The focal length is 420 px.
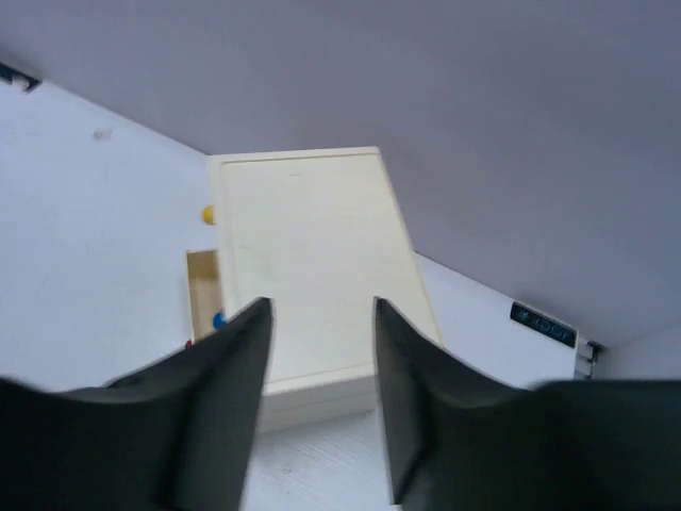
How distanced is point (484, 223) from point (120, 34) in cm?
55.8

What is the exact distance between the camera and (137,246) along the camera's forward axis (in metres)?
0.596

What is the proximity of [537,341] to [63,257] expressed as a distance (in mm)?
698

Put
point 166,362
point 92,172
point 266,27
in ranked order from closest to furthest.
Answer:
point 166,362
point 266,27
point 92,172

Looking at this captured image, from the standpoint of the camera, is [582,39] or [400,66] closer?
[582,39]

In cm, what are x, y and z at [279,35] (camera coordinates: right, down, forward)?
(-6.9, -25.5, 46.6)

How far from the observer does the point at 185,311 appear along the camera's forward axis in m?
0.562

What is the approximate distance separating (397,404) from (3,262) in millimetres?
653

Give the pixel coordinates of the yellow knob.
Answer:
(206, 214)

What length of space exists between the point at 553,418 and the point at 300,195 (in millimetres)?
367

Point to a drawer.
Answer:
(200, 279)

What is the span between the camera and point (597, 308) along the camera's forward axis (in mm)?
596

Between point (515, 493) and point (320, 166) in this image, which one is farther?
point (320, 166)

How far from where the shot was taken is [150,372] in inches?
3.25

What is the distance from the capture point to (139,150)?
0.676 meters

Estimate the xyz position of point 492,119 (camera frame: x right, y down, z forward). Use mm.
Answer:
(161, -151, 440)

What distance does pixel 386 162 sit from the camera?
0.548 meters

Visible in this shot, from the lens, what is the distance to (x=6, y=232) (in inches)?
22.58

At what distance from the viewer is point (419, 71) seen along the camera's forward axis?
0.432m
